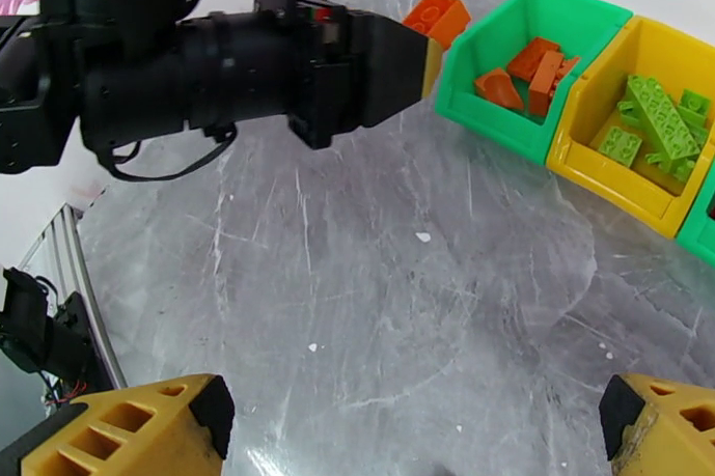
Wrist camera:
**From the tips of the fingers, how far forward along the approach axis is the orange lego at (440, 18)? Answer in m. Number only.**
0.229

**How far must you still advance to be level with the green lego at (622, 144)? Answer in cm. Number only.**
25.6

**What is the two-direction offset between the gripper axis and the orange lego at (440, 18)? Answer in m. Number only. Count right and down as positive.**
0.016, -0.062

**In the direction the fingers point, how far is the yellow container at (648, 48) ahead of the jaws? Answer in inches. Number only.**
12.7

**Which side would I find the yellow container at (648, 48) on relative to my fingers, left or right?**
right

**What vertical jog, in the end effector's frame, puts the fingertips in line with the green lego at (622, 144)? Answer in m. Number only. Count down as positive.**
0.034

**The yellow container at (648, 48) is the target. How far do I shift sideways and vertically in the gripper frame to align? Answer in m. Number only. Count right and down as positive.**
0.227, -0.043

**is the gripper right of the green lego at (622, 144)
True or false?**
False.

